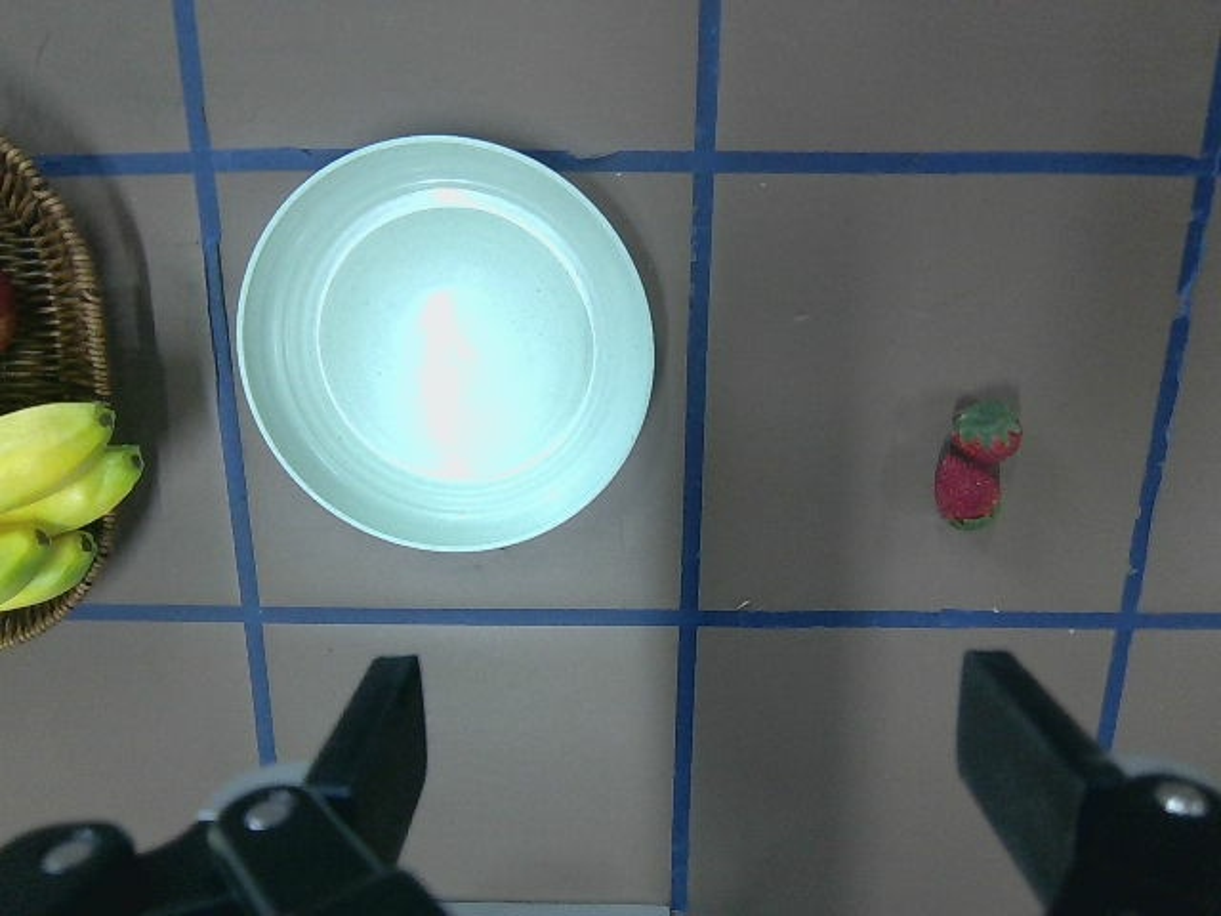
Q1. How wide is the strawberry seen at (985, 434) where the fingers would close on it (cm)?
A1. 3 cm

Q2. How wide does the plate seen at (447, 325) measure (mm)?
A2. 197 mm

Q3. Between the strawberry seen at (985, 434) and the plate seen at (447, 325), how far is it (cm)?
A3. 27 cm

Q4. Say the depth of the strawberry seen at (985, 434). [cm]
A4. 43 cm

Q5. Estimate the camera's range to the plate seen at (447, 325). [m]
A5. 0.44 m

